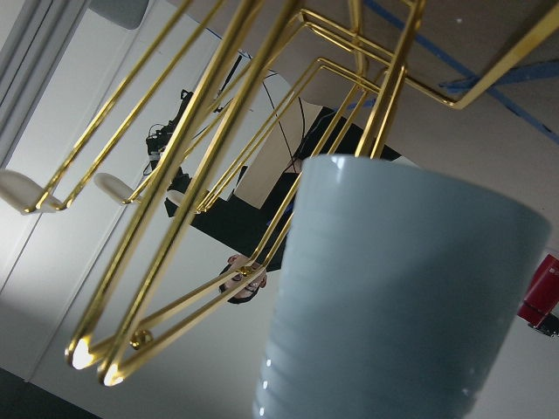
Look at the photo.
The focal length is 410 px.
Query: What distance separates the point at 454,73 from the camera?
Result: The scene depth at the point at 454,73 is 22.7 cm.
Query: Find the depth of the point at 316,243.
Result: The scene depth at the point at 316,243 is 11.5 cm.
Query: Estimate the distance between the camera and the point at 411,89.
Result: The point at 411,89 lies at roughly 30.0 cm from the camera.
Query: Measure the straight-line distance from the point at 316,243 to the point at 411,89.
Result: The point at 411,89 lies at a distance from the point at 316,243 of about 22.8 cm.
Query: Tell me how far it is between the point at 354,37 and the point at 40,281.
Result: Between the point at 354,37 and the point at 40,281, the distance is 289.9 cm.
